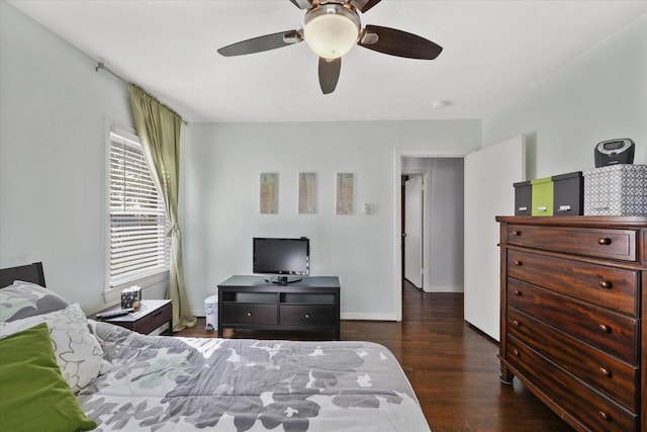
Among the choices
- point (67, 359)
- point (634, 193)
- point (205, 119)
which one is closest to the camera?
point (67, 359)

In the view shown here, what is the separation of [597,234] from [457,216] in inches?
143

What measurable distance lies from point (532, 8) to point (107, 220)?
3346 millimetres

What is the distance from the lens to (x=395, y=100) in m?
2.99

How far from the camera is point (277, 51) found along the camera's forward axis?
6.84 feet

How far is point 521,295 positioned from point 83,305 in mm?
3244

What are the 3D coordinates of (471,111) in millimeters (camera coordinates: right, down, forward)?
(1724, -1212, 3342)

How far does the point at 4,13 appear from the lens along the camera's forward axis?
1646 mm

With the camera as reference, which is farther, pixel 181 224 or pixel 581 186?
pixel 181 224

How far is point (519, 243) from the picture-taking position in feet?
6.88

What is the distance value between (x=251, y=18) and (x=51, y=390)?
2.00 m

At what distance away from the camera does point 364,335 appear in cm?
319

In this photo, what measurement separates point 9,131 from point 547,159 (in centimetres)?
390

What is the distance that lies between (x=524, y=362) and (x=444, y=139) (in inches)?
100

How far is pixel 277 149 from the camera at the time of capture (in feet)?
12.0

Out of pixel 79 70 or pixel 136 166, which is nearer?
pixel 79 70

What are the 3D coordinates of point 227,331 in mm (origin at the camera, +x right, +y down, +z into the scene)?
(-1099, 1326, 3303)

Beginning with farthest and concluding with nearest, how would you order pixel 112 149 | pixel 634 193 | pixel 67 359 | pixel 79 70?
pixel 112 149, pixel 79 70, pixel 634 193, pixel 67 359

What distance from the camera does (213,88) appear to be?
2.70 metres

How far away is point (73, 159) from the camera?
6.88 feet

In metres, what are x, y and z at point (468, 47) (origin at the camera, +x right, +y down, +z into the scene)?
(1.03, -1.19, 2.03)

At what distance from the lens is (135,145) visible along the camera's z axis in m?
2.81

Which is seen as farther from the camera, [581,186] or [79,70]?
[79,70]
